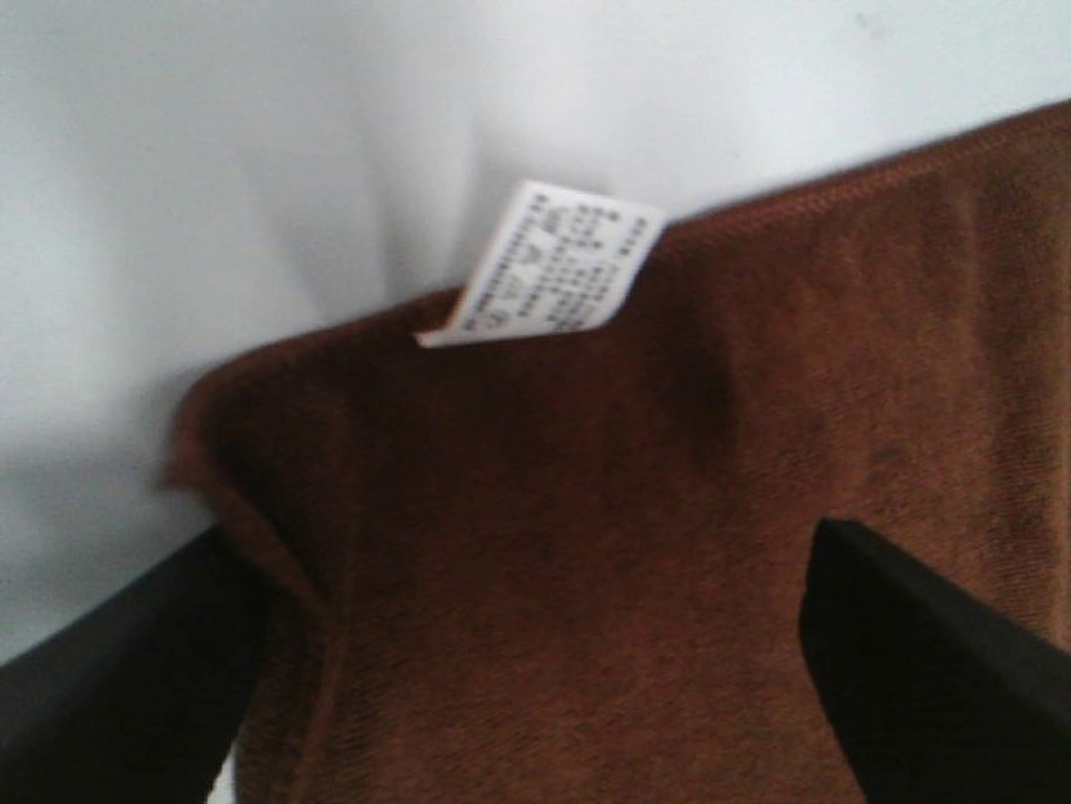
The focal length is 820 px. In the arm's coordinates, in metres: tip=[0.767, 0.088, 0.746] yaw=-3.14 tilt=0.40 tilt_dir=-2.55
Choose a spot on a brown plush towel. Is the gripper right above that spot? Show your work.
Brown plush towel: pixel (529, 548)
Spot straight below the gripper: (505, 553)
Gap right in the picture ≈ 0.004 m
Gap up in the picture ≈ 0.001 m
Picture right, in the arm's axes = (cos(yaw), sin(yaw)) = (cos(-3.14), sin(-3.14)) = (-1.000, -0.002)
Picture up, in the arm's axes = (-sin(yaw), cos(yaw)) = (0.002, -1.000)
Move = gap right × picture right + gap up × picture up = 0.004 × (-1.000, -0.002) + 0.001 × (0.002, -1.000) = (-0.004, -0.001) m
Goal = tip + move = (0.767, 0.088) + (-0.004, -0.001) = (0.763, 0.087) m
Distance to move = √((-0.004)² + (-0.001)²) = 0.004 m
Lined up (within 0.02 m)? 0.004 < 0.02, so yes
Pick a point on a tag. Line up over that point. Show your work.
Tag: pixel (566, 252)
Spot straight below the gripper: (505, 553)
Gap right in the picture ≈ 0.002 m
Gap up in the picture ≈ 0.048 m
Picture right, in the arm's axes = (cos(yaw), sin(yaw)) = (cos(-3.14), sin(-3.14)) = (-1.000, -0.002)
Picture up, in the arm's axes = (-sin(yaw), cos(yaw)) = (0.002, -1.000)
Move = gap right × picture right + gap up × picture up = 0.002 × (-1.000, -0.002) + 0.048 × (0.002, -1.000) = (-0.002, -0.048) m
Goal = tip + move = (0.767, 0.088) + (-0.002, -0.048) = (0.765, 0.040) m
Distance to move = √((-0.002)² + (-0.048)²) = 0.048 m
Lined up to begin with (within 0.02 m)? 0.048 ≥ 0.02, so no
